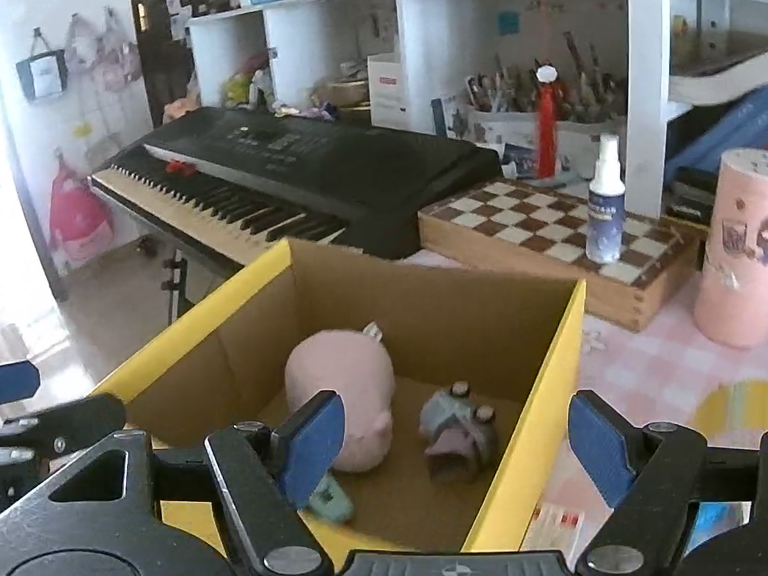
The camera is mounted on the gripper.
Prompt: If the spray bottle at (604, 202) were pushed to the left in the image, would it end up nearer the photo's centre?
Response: Yes.

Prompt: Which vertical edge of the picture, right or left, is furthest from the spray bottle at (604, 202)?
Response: Left.

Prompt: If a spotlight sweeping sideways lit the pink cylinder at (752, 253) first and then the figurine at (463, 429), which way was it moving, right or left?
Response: Left.

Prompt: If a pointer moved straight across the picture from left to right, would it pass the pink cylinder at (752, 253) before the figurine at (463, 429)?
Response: No.

